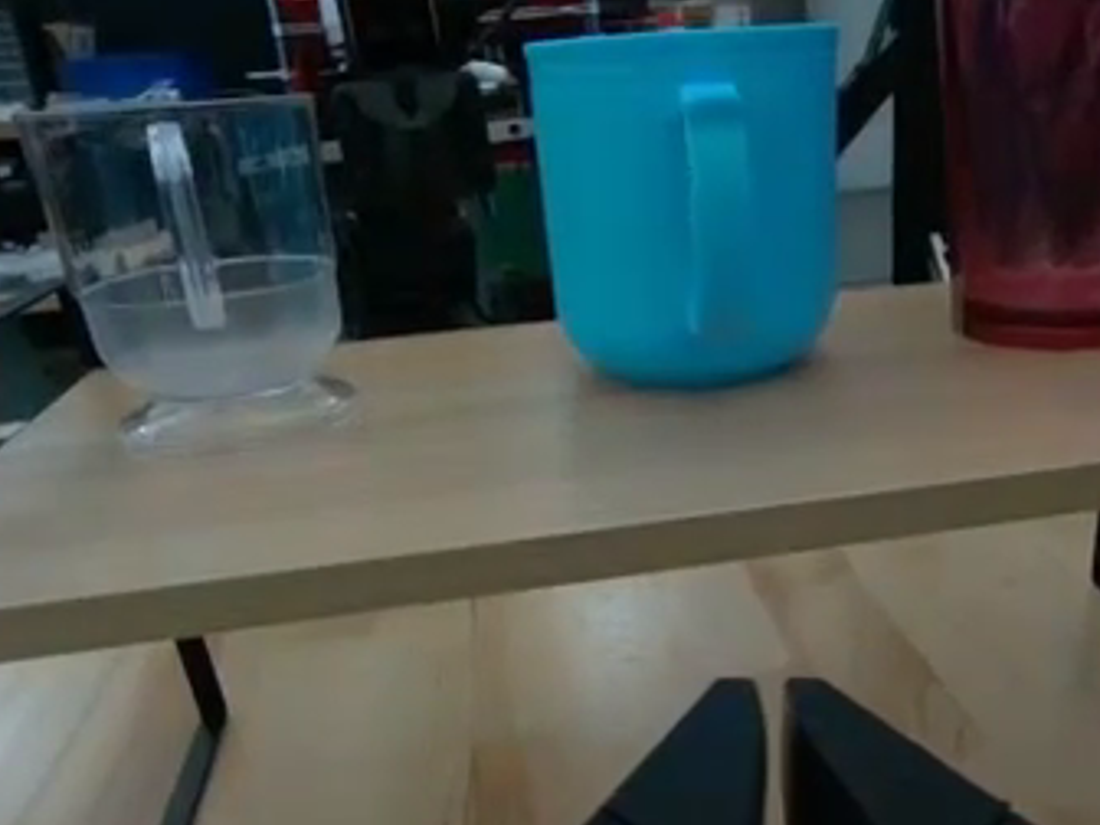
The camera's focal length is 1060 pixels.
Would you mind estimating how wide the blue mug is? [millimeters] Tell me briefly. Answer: I'd estimate 80 mm.
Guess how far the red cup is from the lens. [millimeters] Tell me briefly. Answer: Estimated at 291 mm.
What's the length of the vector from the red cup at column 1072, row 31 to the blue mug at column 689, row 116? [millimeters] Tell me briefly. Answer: My estimate is 123 mm.
